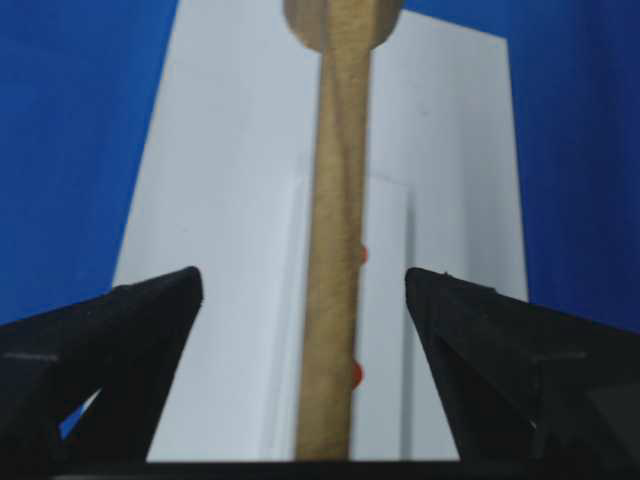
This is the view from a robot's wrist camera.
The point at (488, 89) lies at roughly 44.1 cm from the camera.
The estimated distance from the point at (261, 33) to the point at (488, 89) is 15.7 cm.
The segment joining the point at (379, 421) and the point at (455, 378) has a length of 17.9 cm.
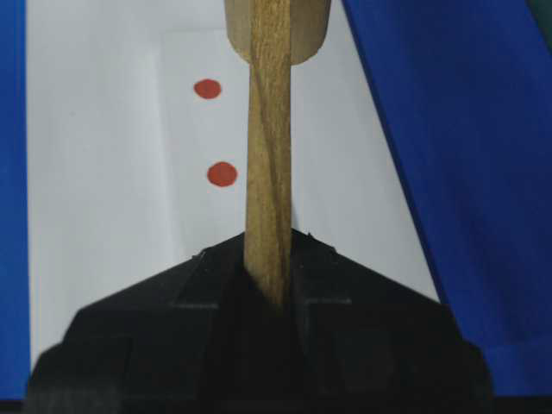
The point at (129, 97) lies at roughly 37.5 cm from the camera.
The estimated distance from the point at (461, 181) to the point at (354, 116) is 8.4 cm.
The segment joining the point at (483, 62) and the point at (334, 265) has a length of 37.4 cm.
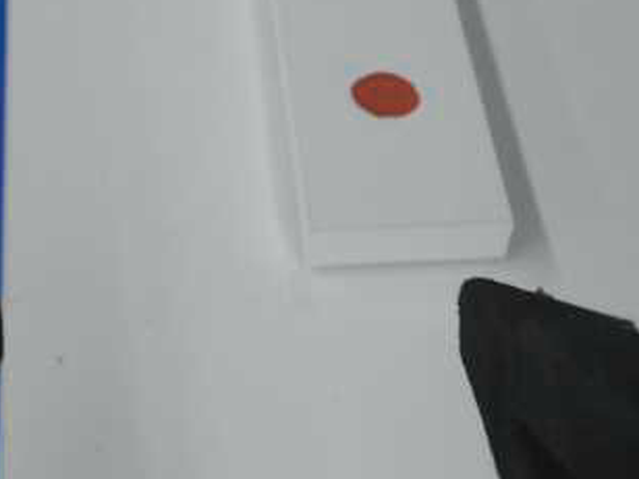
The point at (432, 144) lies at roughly 37.8 cm from the camera.
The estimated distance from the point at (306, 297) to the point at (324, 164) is 3.7 cm.
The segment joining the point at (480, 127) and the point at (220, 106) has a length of 8.0 cm.
